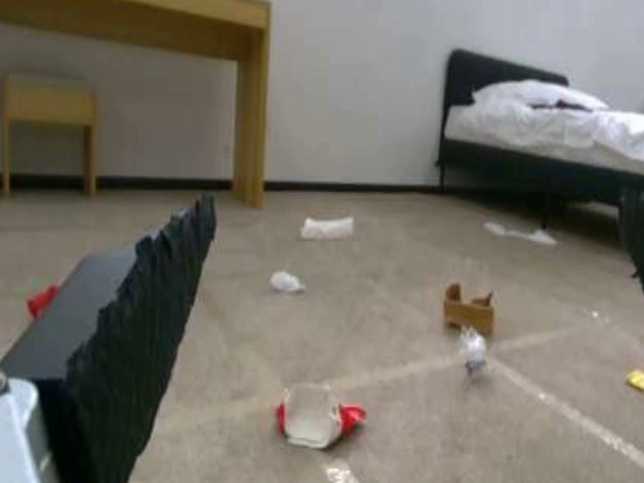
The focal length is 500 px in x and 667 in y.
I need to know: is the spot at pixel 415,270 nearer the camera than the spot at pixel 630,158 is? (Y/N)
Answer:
Y.
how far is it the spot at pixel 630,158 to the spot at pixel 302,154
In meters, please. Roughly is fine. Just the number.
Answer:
1.8
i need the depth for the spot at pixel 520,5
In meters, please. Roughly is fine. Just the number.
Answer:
3.8
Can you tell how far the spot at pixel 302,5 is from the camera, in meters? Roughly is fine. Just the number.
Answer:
3.0
